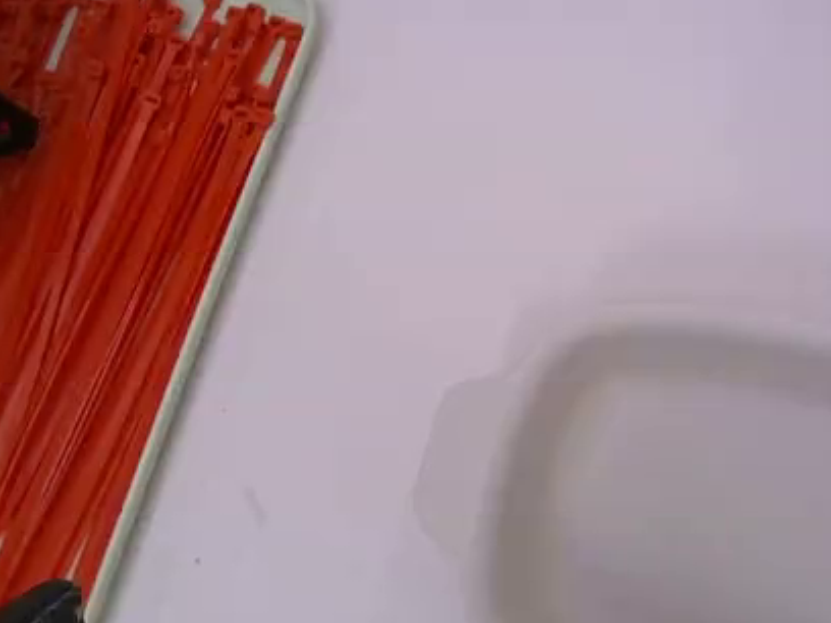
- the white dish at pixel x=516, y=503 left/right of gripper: Right
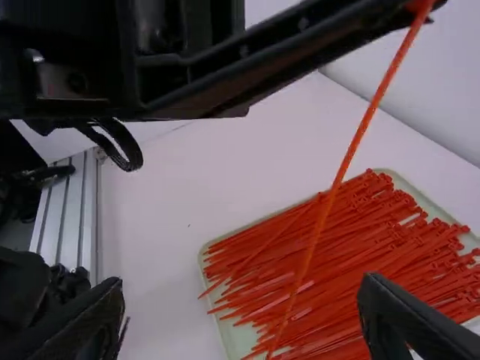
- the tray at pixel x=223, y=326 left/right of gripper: Left
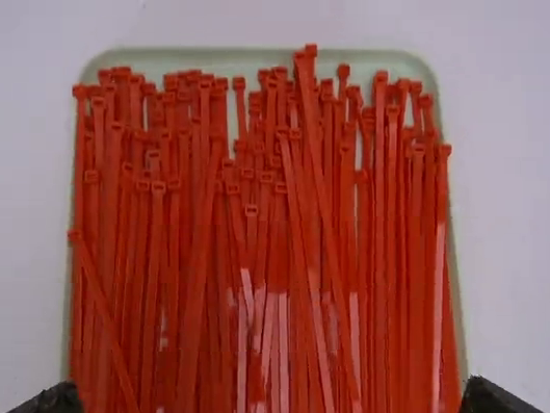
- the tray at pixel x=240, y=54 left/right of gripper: Left
